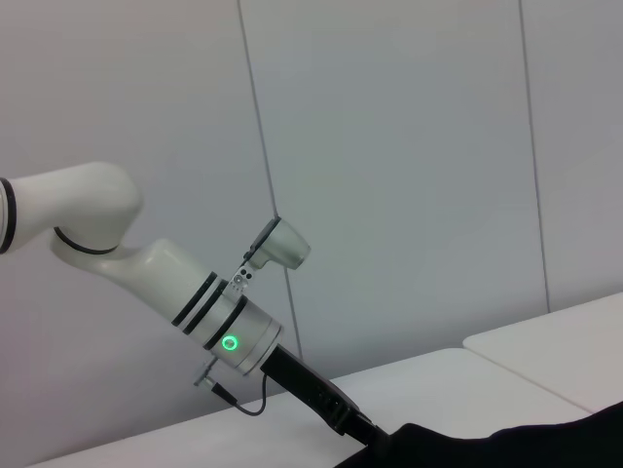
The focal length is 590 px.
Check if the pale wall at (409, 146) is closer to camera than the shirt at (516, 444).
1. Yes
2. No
2
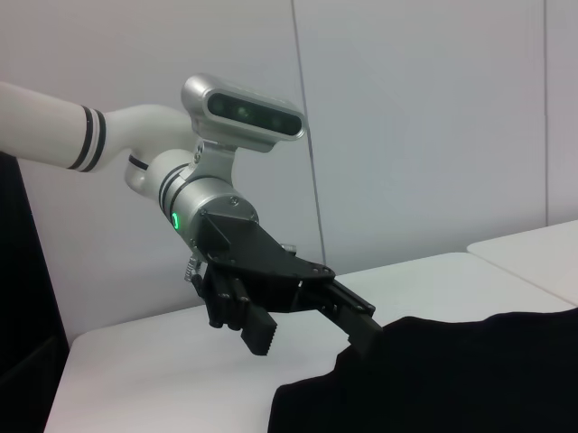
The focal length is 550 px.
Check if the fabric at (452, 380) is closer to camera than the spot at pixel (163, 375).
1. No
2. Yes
2
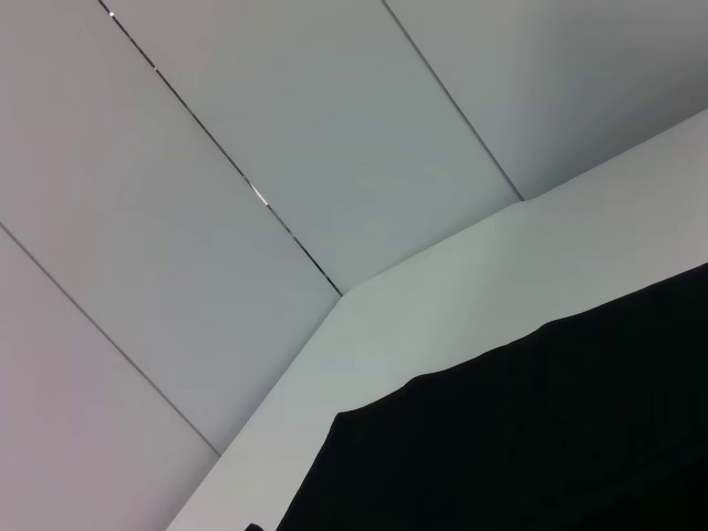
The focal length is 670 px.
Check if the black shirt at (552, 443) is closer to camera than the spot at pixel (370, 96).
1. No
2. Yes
2
